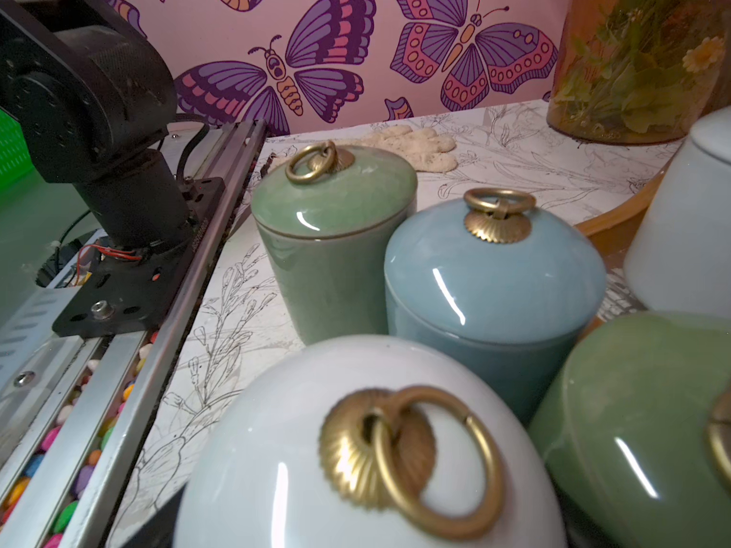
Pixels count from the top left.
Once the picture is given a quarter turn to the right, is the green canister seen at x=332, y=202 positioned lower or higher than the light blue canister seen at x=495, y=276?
Higher.

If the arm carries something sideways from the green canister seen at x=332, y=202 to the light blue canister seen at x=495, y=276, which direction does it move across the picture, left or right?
Right.

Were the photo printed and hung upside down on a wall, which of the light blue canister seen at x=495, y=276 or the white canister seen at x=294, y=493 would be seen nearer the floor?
The light blue canister.

